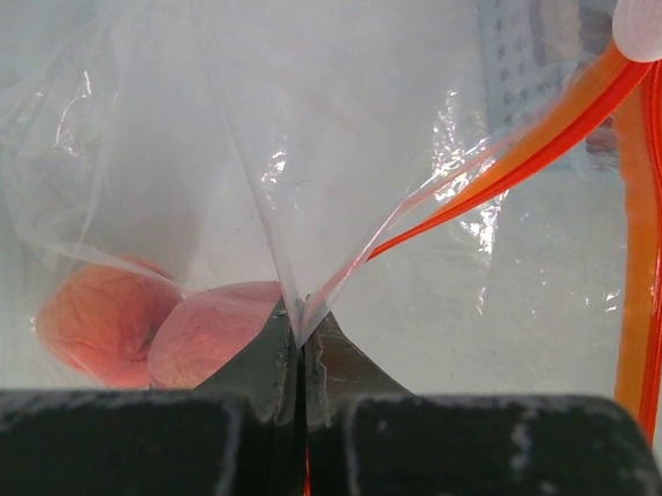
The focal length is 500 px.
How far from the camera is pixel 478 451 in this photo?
33 mm

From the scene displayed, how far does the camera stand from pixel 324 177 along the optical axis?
30.2 cm

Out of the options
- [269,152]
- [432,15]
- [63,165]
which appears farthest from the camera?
[432,15]

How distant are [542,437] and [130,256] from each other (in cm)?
26.4

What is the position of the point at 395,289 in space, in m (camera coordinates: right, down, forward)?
(0.042, 0.027, 0.331)

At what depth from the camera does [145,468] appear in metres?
0.031

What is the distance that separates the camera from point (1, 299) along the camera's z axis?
24.6cm

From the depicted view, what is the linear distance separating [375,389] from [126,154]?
226mm

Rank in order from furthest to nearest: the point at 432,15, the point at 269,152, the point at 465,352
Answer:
the point at 465,352, the point at 432,15, the point at 269,152

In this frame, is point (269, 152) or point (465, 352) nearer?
point (269, 152)

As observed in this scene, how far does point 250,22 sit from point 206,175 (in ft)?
0.295

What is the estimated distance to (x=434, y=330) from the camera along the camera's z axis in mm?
346

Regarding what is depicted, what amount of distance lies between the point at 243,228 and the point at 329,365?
20.6 cm

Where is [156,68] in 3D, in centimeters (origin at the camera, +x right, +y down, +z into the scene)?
(-9.4, -9.6, 26.0)

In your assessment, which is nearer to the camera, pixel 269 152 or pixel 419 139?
pixel 269 152

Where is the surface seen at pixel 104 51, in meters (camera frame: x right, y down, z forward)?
(-0.118, -0.102, 0.250)

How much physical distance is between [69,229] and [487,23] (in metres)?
0.290

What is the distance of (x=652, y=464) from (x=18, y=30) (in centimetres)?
29.3

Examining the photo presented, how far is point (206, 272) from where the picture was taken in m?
0.283

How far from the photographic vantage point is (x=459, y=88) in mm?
330

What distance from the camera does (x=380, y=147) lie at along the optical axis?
314mm

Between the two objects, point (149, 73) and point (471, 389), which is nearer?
point (149, 73)

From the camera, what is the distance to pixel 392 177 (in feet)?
1.048
